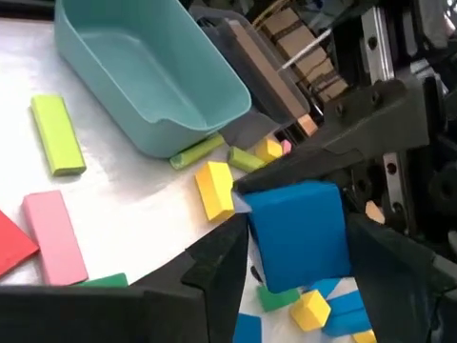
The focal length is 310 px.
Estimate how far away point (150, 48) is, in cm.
41.0
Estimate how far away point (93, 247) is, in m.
0.254
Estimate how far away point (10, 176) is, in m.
0.238
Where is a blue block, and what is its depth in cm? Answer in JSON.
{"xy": [298, 229], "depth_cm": 9.9}
